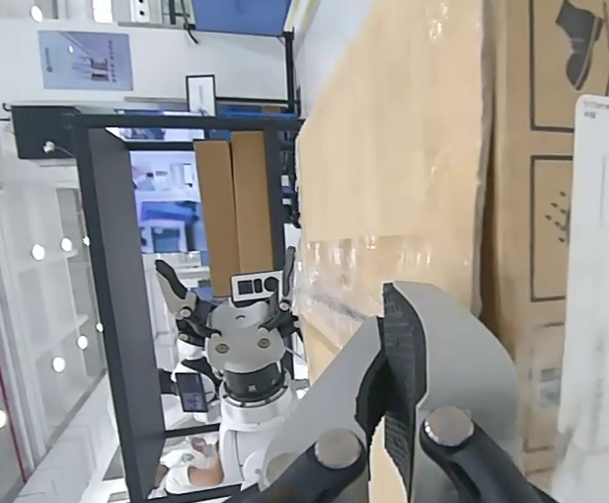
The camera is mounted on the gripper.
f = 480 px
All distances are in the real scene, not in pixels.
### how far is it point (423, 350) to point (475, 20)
approximately 7.0cm

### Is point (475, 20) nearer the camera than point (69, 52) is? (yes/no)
yes

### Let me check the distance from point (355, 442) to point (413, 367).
approximately 2.3cm

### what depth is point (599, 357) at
approximately 10.6cm

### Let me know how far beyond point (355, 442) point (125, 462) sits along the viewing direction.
approximately 85.4cm

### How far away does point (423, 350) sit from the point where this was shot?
approximately 9.1cm

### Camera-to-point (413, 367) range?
approximately 9.6cm

